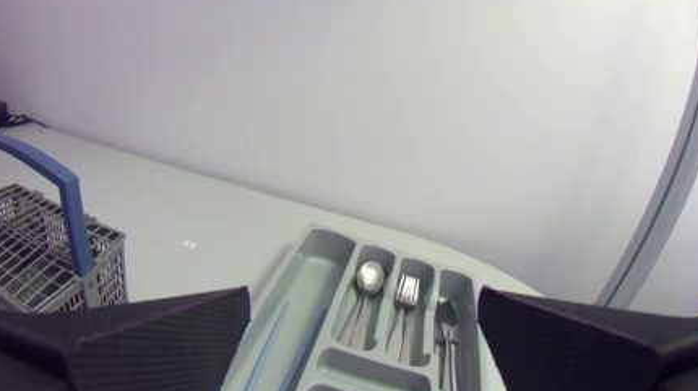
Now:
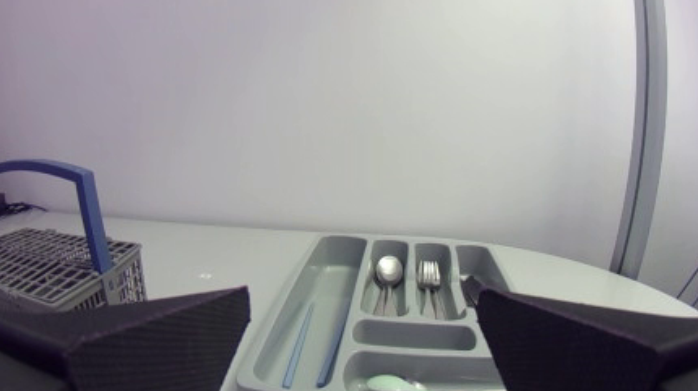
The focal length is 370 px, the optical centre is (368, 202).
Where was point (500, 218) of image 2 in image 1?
[497, 233]
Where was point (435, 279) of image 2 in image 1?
[413, 299]
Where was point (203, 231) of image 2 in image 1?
[198, 182]
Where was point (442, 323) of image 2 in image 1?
[402, 367]
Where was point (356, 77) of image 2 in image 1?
[386, 58]
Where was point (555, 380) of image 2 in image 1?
on the gripper
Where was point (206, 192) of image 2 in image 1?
[209, 142]
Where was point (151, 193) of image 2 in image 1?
[153, 132]
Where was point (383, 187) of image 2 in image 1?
[388, 176]
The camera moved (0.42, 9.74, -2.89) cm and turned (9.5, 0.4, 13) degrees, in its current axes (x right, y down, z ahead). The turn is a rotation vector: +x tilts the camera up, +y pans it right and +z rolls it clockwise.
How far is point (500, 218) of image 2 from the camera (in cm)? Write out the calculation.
Same point in image 1: (497, 233)
Lens distortion: too large to triangulate
Depth ≈ 82.3 cm
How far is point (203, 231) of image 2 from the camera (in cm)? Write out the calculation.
Same point in image 1: (198, 182)
Lens distortion: too large to triangulate
Depth ≈ 75.3 cm
